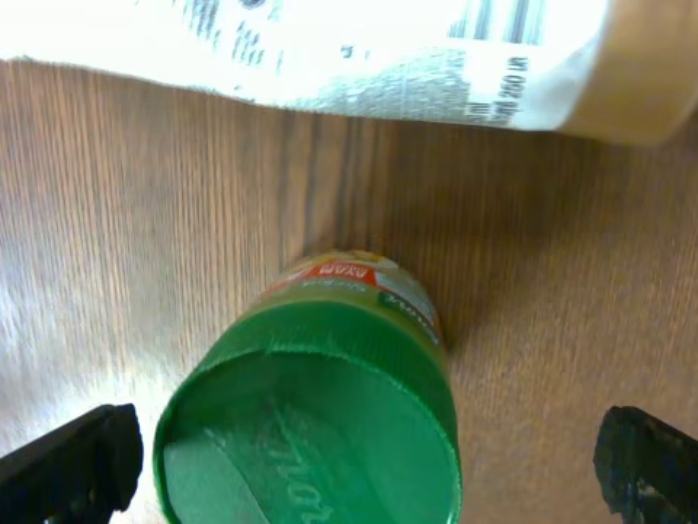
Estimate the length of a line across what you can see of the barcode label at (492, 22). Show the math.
Actual span ≈ 1.9 cm
Opposite edges: (455, 22), (541, 22)
Apparent span = 541 − 455 = 86 px
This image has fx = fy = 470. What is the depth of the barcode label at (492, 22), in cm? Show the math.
Distance = focal length × actual span ÷ apparent span = 470 × 1.9 ÷ 86 = 10.4 cm
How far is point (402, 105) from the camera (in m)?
0.120
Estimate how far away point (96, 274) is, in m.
0.182
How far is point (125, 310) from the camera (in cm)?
18.4
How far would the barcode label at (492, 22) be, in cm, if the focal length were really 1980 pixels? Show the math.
Distance = focal length × actual span ÷ apparent span = 1980 × 1.9 ÷ 86 = 43.7 cm
